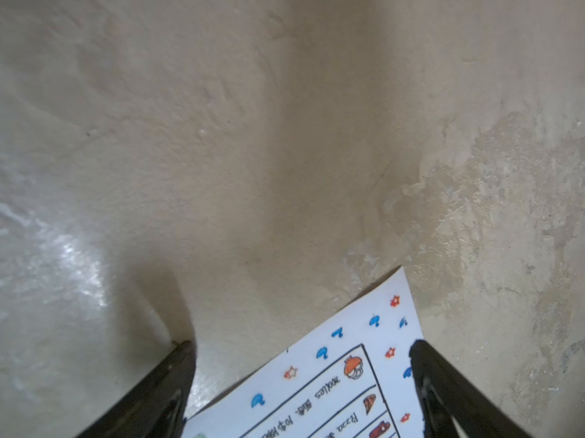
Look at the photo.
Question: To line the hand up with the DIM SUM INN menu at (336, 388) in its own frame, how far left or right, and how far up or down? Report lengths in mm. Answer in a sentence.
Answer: To line the gripper up with the DIM SUM INN menu at (336, 388) in its own frame, it should move 15 millimetres to the right and 45 millimetres down.

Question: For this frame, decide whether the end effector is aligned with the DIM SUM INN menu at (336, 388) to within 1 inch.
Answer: No.

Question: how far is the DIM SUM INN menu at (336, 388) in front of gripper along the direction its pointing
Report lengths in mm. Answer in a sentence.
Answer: The forward offset of the DIM SUM INN menu at (336, 388) from the gripper's fingertips along the tool axis is 14 millimetres.

